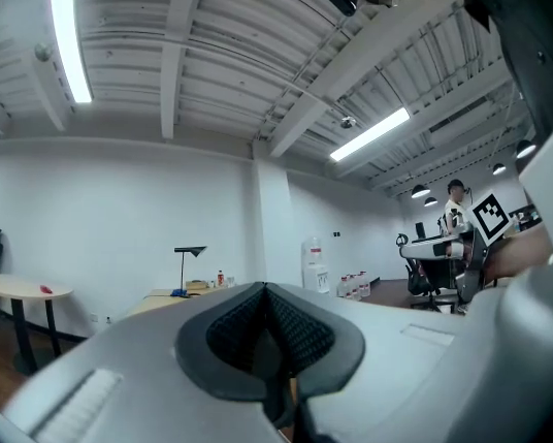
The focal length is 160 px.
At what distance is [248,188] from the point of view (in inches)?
94.56

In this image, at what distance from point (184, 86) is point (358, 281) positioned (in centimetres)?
434.0

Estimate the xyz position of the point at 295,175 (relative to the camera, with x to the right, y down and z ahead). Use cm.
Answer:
(39.1, -92.4, 300.4)

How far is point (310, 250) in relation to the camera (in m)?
2.57

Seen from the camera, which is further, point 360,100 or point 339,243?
point 339,243

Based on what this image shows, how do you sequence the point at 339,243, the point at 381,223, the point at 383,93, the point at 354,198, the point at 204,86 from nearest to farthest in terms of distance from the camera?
1. the point at 204,86
2. the point at 383,93
3. the point at 339,243
4. the point at 354,198
5. the point at 381,223

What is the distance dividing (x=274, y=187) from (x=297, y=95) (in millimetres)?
1390

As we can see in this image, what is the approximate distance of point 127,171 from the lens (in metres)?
1.44

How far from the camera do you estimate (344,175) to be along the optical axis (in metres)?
3.60

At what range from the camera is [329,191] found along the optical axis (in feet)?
11.43

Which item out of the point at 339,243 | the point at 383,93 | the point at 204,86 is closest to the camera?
the point at 204,86

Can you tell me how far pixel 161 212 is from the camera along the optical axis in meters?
1.65

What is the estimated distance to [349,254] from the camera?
11.247 feet

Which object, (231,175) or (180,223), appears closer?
(180,223)

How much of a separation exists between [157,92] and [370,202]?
18.625ft

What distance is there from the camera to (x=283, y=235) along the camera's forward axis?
2.26 meters

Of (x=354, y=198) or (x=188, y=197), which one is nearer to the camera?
(x=188, y=197)

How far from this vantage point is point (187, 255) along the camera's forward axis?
5.725 ft

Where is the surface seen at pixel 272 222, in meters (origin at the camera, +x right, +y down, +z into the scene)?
(-0.051, 0.016, 2.214)

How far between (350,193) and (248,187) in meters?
2.91

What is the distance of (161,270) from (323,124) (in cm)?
321.5

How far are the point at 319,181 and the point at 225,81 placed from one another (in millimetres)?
2651

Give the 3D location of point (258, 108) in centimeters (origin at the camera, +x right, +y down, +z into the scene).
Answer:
(-23.7, -161.2, 187.5)
